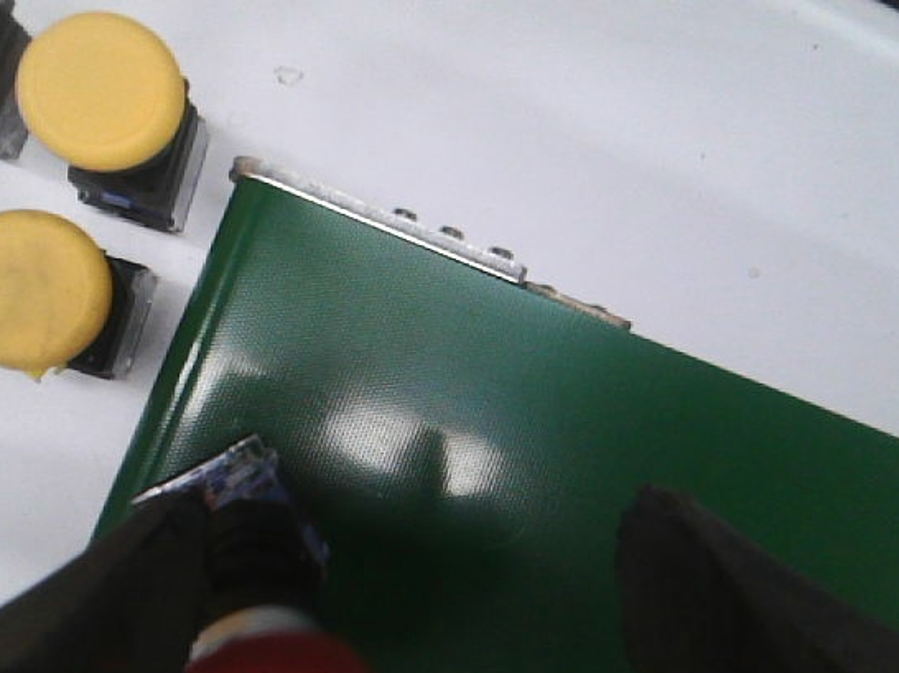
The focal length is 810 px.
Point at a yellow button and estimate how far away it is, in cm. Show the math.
Location: (99, 83)
Edges: (46, 145), (156, 36)
Apparent size = √((156 - 46)² + (145 - 36)²) = 155 px
Real size ≈ 3.8 cm
Distance = focal length × real size / apparent size = 810 × 3.8 / 155 = 19.9 cm
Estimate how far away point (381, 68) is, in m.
0.283
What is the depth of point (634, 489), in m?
0.220
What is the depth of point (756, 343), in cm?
29.8
